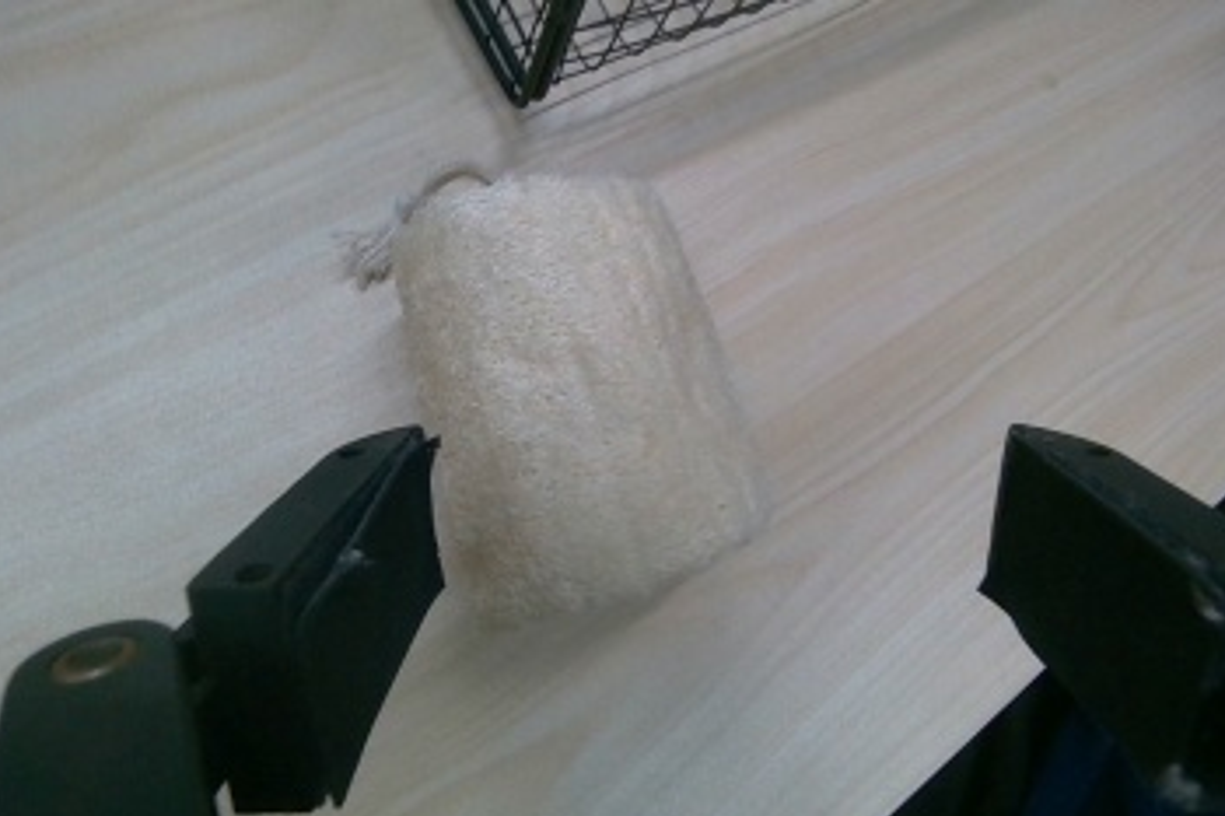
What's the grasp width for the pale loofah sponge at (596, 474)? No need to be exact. Just about 6 centimetres.
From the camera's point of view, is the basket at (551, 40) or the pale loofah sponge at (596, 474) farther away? the basket
